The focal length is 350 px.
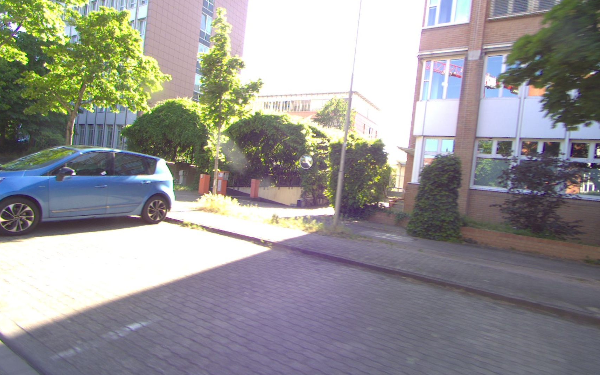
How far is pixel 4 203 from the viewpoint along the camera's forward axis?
19.0ft

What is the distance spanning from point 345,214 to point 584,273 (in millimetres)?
8267

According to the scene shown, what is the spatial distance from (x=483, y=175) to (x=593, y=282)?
30.4 feet

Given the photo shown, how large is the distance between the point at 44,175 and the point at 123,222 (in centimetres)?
223

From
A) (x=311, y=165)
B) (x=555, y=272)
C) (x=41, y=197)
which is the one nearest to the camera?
(x=41, y=197)

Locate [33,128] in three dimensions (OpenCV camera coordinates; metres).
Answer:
(-21.17, -4.51, 27.84)

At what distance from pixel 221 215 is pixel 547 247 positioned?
931cm

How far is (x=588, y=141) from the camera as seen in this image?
13.0m

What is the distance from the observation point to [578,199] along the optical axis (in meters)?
12.9

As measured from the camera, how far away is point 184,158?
32.0 m

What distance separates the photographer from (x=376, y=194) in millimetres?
14373

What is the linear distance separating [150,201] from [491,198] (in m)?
13.1

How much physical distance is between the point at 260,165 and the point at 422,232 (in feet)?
63.1

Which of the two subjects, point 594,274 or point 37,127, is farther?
point 37,127

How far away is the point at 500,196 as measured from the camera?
14.2m

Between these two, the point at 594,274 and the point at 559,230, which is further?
the point at 559,230

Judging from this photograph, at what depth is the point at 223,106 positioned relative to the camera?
36.7 feet

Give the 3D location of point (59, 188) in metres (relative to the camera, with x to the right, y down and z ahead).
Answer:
(-4.44, 0.02, 6.44)

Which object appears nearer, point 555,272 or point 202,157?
point 555,272

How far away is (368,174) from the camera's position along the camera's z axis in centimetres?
1392

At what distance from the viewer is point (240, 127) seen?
21.7 meters

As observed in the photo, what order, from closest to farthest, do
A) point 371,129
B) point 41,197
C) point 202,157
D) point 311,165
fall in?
point 41,197 < point 311,165 < point 202,157 < point 371,129

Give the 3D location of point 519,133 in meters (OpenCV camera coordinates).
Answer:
(9.01, -2.13, 14.05)
